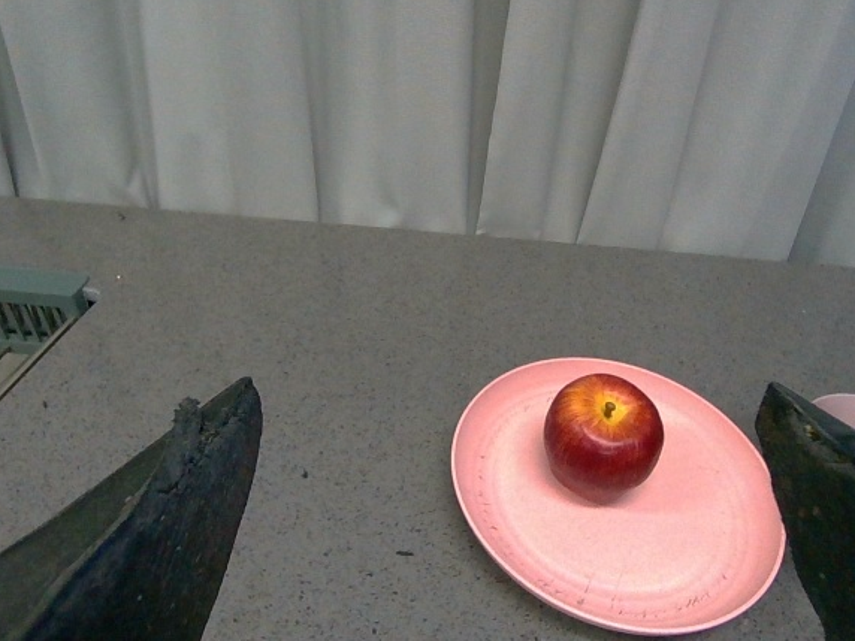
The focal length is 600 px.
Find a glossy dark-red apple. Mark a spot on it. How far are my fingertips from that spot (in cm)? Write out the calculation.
Where the fingertips would meet: pixel (509, 399), depth ≈ 10.2 cm
Glossy dark-red apple: pixel (603, 437), depth ≈ 38.1 cm
Forward = object depth − fingertip depth = 38.1 − 10.2 = 27.9 cm
Right of the fingertips ≈ 8.8 cm
Down from the fingertips ≈ 7.5 cm
Distance = √(forward² + right² + down²) = √(27.9² + 8.8² + 7.5²) = 30.2 cm
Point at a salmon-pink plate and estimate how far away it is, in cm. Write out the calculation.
Pixel: (644, 559)
Opposite edges: (461, 418), (775, 575)
Span in pixels = √((775 − 461)² + (575 − 418)²) = 351 px
Real span ≈ 22.1 cm
Distance = focal length × real span ÷ span in pixels = 600 × 22.1 ÷ 351 = 37.8 cm
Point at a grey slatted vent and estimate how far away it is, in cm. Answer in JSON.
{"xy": [24, 310], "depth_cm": 60.5}
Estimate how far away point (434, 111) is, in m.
0.660
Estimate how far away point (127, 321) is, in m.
0.565
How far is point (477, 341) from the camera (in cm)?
56.9
